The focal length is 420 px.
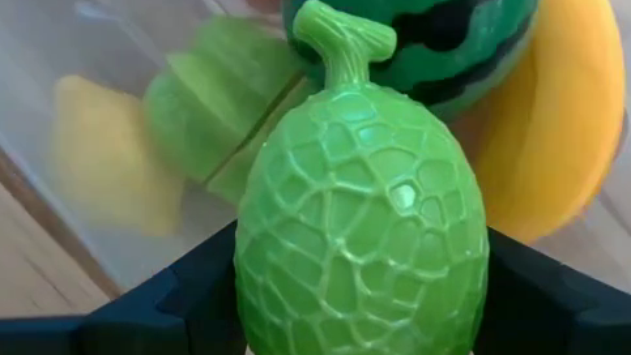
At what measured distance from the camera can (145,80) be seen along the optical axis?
0.17m

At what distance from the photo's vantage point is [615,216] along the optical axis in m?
0.15

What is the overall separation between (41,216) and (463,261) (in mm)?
183

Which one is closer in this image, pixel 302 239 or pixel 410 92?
pixel 302 239

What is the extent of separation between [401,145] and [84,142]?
0.490ft

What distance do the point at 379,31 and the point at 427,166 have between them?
31 mm

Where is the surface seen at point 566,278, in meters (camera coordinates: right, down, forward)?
(0.041, 0.017, 0.071)

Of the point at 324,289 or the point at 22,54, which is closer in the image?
the point at 324,289

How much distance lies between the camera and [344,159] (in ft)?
0.22

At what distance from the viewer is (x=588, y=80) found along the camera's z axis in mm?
114

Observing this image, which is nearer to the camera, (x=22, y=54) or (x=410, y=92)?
(x=410, y=92)

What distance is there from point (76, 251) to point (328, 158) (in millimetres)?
161

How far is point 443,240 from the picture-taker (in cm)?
6.8

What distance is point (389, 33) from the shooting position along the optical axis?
0.08 metres

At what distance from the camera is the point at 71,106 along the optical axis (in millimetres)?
169

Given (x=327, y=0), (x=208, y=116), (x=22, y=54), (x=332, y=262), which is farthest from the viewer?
(x=22, y=54)

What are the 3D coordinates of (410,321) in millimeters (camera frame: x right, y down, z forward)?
(15, 22, 67)

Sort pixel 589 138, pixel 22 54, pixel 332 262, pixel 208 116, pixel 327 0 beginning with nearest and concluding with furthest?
pixel 332 262 < pixel 327 0 < pixel 589 138 < pixel 208 116 < pixel 22 54

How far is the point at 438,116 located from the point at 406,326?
57 mm

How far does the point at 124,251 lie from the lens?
18.1 centimetres

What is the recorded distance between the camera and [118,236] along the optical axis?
18.0 cm

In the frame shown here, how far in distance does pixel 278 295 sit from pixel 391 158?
2.8cm

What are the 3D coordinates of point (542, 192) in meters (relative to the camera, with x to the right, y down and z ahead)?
(0.065, 0.004, 0.122)
